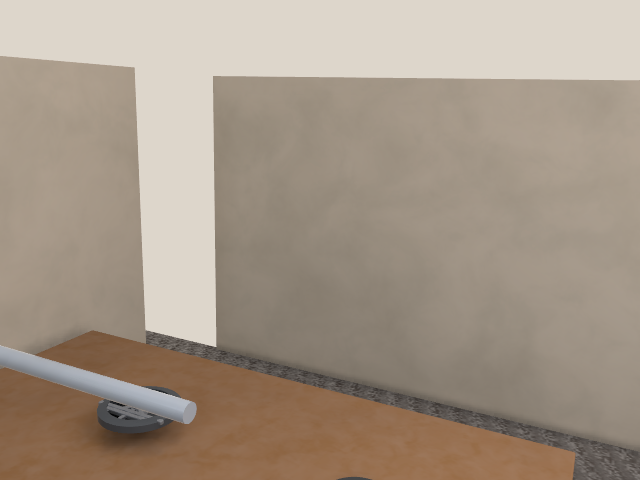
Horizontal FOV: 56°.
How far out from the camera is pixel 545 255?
85.53 inches

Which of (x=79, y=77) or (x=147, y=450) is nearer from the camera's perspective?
(x=147, y=450)

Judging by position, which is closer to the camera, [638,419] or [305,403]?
[305,403]

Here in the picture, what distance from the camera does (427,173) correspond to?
7.563 feet

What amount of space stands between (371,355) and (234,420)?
1208 millimetres

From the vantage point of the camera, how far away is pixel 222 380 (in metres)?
1.642

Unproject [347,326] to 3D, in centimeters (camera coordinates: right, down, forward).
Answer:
(11.9, 37.6, 259.1)

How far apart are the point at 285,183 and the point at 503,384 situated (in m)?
1.215

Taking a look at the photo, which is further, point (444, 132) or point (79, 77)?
point (444, 132)

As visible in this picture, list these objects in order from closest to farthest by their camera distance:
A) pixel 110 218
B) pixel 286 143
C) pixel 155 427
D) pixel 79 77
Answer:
pixel 155 427 < pixel 79 77 < pixel 110 218 < pixel 286 143

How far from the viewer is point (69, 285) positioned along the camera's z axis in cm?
189.9

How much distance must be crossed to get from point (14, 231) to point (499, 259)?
5.394ft

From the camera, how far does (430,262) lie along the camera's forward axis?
93.29 inches

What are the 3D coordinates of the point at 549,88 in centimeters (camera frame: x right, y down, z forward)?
(79.3, -52.3, 205.9)

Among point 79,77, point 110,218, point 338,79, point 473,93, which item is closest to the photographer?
point 79,77

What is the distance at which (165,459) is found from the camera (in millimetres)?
1278

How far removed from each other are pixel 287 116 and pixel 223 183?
45.4cm

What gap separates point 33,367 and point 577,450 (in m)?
1.961

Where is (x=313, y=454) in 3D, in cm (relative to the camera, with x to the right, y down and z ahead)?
(-1.4, 47.2, 131.1)

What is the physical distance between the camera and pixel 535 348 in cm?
225.4

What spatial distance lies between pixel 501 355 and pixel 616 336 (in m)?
0.414

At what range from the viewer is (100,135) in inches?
76.27

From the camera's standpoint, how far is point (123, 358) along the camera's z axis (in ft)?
5.778
